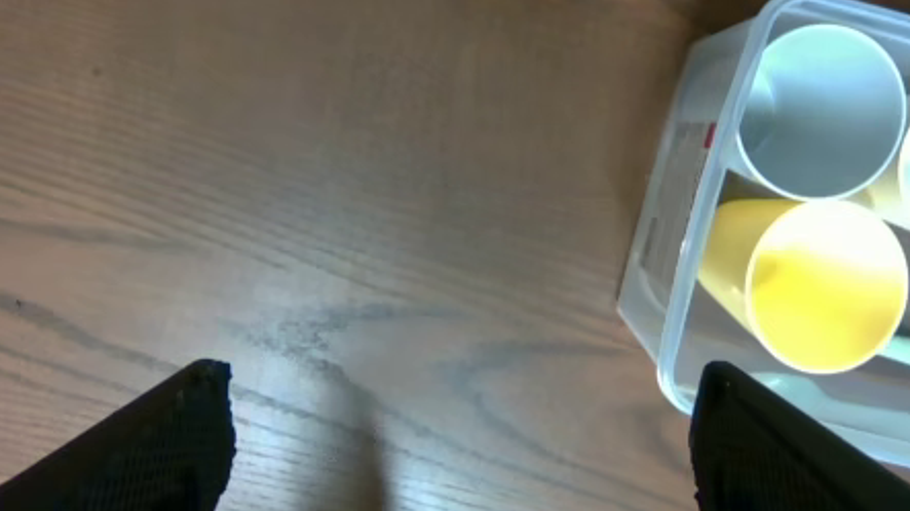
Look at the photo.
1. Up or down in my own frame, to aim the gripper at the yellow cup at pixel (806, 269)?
down
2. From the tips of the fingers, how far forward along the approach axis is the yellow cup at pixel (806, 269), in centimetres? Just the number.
19.6
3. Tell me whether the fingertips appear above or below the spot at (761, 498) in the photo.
above
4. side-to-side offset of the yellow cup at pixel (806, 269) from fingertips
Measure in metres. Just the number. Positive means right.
+0.172
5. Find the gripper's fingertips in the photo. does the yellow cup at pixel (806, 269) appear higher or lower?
higher
